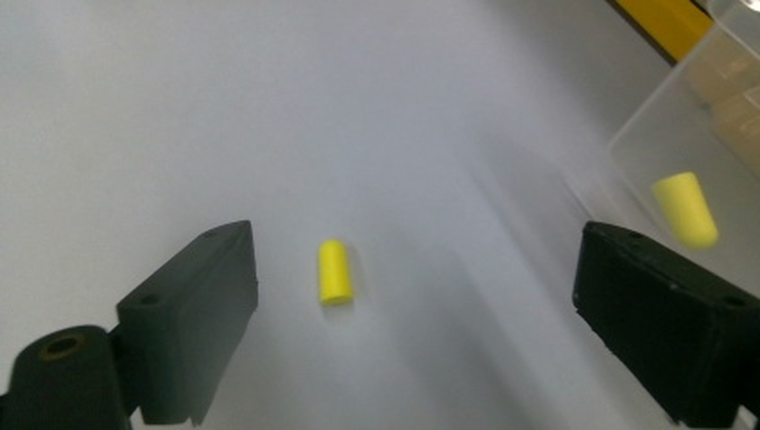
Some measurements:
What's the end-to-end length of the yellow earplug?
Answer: 2.4 cm
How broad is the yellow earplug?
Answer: 1.1 cm
